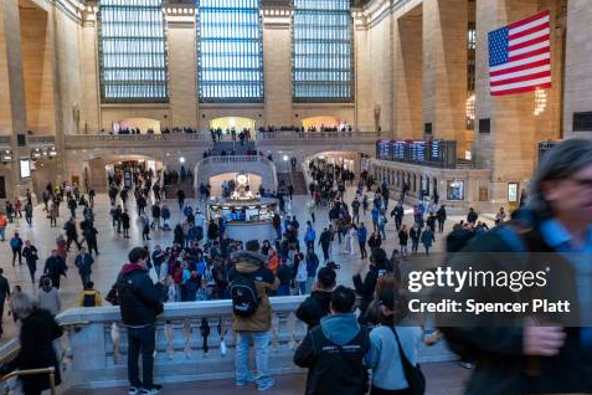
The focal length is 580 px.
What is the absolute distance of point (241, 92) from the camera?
1815 inches

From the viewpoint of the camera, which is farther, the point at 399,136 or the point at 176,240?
the point at 399,136

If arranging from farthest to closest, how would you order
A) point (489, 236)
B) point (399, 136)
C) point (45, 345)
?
1. point (399, 136)
2. point (45, 345)
3. point (489, 236)

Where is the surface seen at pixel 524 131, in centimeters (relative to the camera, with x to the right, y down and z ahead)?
(903, -263, 2256)

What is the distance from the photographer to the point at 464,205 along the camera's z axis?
2281 centimetres

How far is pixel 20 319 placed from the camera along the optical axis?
14.2ft

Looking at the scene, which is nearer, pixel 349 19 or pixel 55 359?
pixel 55 359

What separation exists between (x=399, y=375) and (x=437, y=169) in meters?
21.0

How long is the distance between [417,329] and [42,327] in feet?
8.90

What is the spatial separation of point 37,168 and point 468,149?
2661 cm

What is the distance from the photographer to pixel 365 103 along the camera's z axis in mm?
45972

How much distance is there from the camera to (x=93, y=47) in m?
43.7

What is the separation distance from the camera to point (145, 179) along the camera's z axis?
34.8 meters

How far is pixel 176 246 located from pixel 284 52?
34.4 metres

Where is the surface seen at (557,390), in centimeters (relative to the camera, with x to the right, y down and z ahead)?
(71, 52, 153)

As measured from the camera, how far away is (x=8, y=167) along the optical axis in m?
26.6

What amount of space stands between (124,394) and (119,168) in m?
40.8

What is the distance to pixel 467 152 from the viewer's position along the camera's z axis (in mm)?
33048

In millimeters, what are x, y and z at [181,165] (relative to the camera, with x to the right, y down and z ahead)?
(-6919, -1919, 35705)

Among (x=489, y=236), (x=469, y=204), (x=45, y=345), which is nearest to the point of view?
(x=489, y=236)

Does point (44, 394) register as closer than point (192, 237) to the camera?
Yes

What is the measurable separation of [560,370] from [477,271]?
0.36 meters

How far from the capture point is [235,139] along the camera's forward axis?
3748 centimetres
